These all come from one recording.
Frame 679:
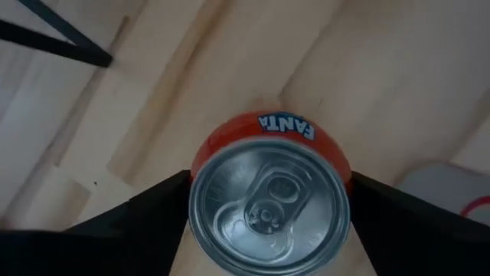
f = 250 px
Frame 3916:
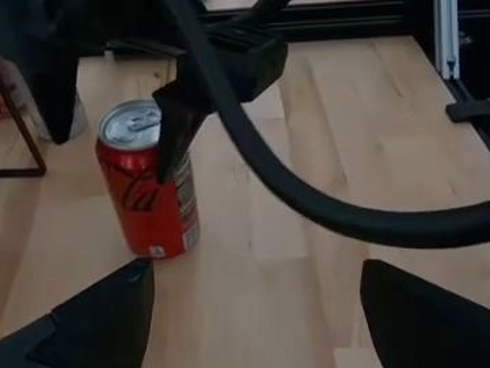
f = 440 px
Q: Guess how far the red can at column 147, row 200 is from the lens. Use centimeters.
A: 30.6 centimeters from the camera.
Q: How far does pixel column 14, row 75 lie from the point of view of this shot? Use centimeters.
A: 42.4 centimeters from the camera.
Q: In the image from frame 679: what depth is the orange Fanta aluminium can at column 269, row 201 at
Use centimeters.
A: Looks like 8.8 centimeters.
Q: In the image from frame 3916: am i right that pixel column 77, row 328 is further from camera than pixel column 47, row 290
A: No
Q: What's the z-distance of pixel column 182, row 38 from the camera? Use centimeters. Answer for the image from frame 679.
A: That's 20.4 centimeters.
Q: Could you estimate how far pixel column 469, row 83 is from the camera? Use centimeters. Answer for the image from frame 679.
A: Roughly 18.2 centimeters from the viewpoint.
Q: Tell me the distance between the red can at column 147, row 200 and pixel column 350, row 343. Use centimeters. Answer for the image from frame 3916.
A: Estimated: 17.6 centimeters.
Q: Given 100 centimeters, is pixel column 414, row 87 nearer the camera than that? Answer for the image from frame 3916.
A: Yes
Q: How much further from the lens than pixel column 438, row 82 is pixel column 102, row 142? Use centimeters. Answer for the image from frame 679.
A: 3.8 centimeters, approximately.
